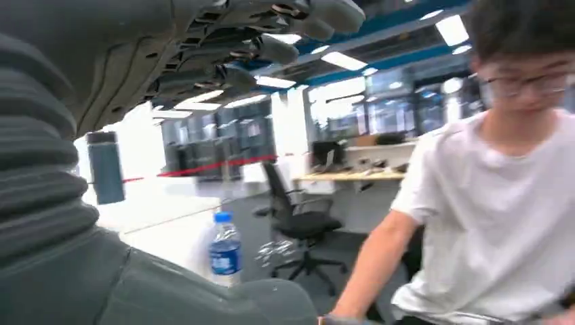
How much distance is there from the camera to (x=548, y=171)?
60.3cm

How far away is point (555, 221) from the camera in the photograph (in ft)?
2.001

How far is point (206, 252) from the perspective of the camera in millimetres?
601

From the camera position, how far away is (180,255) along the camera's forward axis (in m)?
0.558

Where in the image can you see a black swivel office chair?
[298,219]

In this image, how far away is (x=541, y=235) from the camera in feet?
2.028

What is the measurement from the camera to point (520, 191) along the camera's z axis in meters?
0.624

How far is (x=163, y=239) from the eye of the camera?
0.532 m
